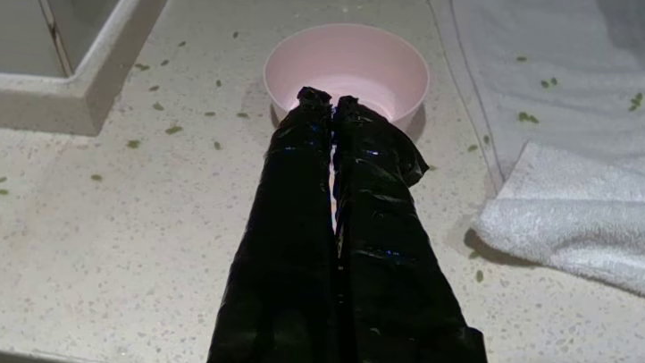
**Which of the two, the spot at pixel (459, 252) or the spot at pixel (129, 11), is further from the camera?**
the spot at pixel (129, 11)

**At what distance from the camera does the spot at pixel (92, 288) appear in centimeters?**
approximately 34.2 centimetres

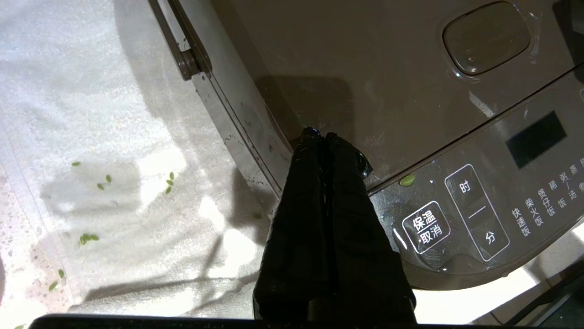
**Which of the two, the spot at pixel (303, 88) or the spot at pixel (190, 161), is further from the camera?**
the spot at pixel (190, 161)

**At what distance from the camera does the spot at pixel (32, 114) appear in centimeters?**
approximately 28.0 centimetres

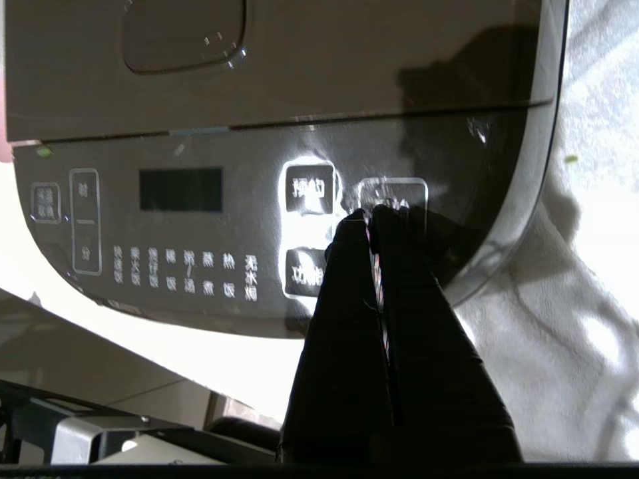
**Which of the two, the spot at pixel (361, 239) or the spot at pixel (297, 178), is further from the camera?**
the spot at pixel (297, 178)

**At what distance from the camera does the spot at pixel (361, 367) appear in centimeters?**
approximately 7.8 centimetres

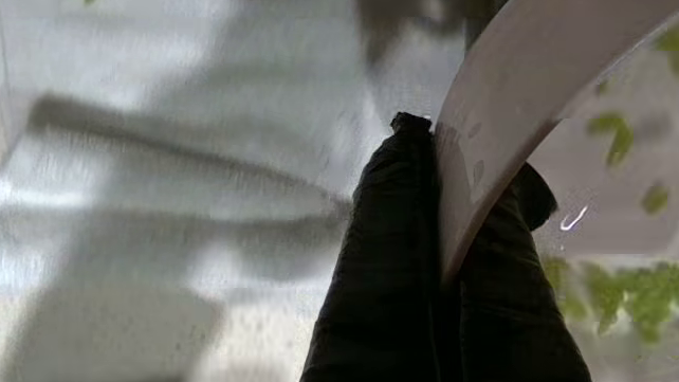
**At what distance from the camera does the spot at pixel (76, 59) appear in centimeters?**
approximately 28.5 centimetres

